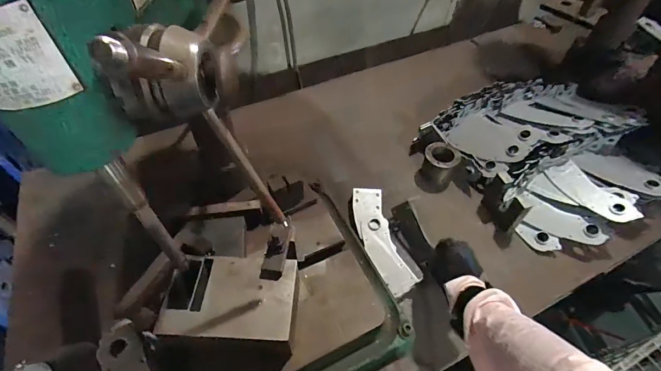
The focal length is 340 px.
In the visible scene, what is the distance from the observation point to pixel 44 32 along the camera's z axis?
0.676 feet

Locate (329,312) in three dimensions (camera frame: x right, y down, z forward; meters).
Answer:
(-0.002, 0.206, 0.563)

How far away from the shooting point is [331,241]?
0.64 meters

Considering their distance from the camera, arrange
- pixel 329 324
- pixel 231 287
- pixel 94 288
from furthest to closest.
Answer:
1. pixel 94 288
2. pixel 329 324
3. pixel 231 287

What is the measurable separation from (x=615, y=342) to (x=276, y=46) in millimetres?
1656

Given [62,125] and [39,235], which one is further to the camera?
[39,235]

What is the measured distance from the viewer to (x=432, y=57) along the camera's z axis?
3.548ft

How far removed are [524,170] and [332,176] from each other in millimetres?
417

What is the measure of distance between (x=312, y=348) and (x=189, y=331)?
0.618 ft

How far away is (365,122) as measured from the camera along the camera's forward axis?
34.22 inches

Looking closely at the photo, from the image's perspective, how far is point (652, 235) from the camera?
2.427 ft

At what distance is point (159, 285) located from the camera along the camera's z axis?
491mm

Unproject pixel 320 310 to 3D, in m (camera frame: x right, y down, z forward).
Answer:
(-0.017, 0.204, 0.562)

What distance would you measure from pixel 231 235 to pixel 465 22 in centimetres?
150.8

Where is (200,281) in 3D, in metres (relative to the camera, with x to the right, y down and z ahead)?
(-0.193, 0.142, 0.506)

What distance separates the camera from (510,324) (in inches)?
16.28

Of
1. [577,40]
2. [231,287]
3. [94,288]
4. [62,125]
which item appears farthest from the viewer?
[577,40]

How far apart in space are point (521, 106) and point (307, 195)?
0.55 metres

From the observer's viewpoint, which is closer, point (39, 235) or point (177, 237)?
point (177, 237)

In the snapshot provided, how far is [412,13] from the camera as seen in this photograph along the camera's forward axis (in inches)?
57.90

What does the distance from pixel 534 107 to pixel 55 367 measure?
1021mm

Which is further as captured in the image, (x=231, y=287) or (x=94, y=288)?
(x=94, y=288)

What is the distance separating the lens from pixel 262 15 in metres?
1.19
